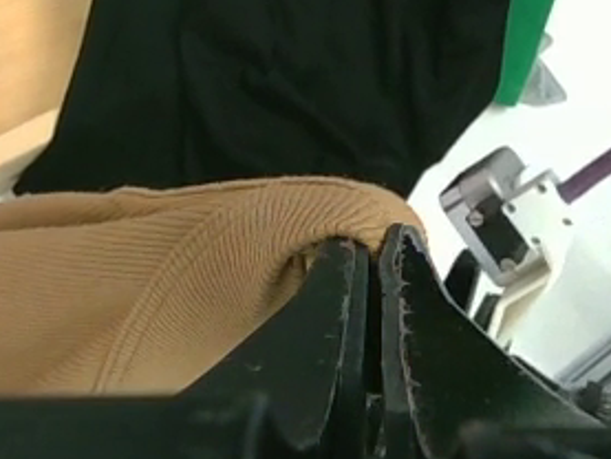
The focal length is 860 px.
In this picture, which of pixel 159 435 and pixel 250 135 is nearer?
pixel 159 435

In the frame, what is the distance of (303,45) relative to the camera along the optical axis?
545mm

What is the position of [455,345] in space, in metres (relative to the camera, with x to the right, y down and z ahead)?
(0.016, 0.012, 0.094)

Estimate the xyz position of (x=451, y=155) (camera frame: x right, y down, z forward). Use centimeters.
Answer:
(10.4, -5.3, 61.0)

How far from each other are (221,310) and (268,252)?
0.072ft

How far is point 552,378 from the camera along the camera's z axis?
58.8 centimetres

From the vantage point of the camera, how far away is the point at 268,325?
0.334 feet

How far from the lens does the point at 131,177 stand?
53.7cm

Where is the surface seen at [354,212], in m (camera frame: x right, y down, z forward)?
(0.009, -0.003, 0.152)

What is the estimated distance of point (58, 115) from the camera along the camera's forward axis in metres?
0.493

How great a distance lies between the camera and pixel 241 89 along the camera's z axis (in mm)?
532

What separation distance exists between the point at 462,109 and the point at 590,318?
0.176 meters

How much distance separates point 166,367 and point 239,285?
0.029 meters

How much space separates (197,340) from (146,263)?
0.022 m

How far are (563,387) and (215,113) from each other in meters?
0.297

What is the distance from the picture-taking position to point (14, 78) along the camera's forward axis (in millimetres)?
543

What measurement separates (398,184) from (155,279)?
15.78 inches

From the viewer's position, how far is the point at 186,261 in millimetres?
188

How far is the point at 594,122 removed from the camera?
0.650m
